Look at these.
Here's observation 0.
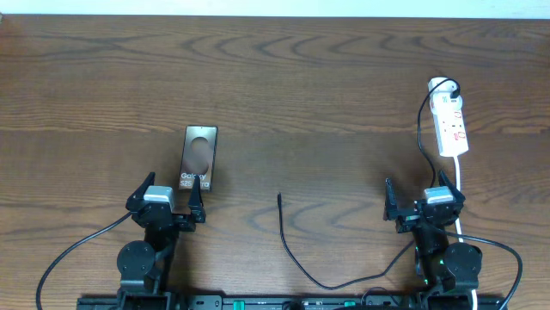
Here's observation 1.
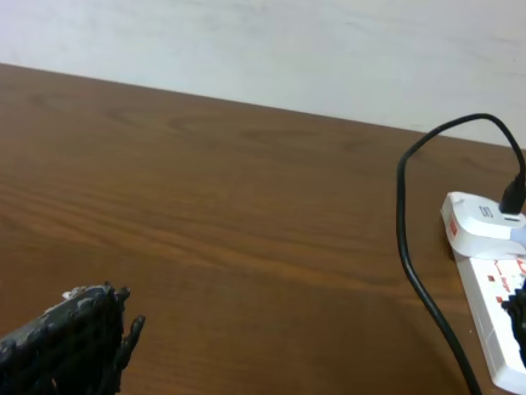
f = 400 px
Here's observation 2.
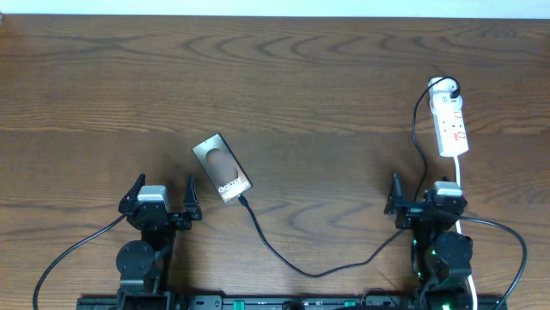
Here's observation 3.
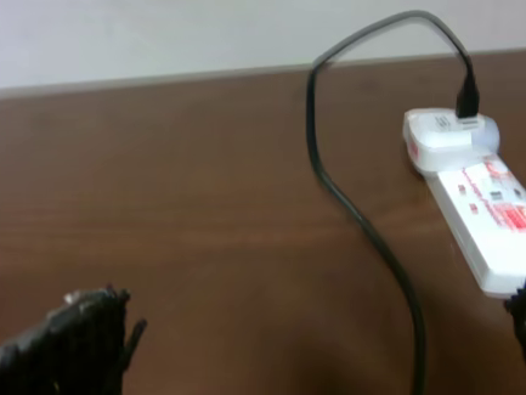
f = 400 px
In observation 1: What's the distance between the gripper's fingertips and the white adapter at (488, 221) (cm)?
Approximately 27.9 centimeters
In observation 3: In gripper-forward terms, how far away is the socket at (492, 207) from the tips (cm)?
Approximately 17.8 centimeters
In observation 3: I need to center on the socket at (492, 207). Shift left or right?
Right
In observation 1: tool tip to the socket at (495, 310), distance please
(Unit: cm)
Approximately 25.0 centimeters
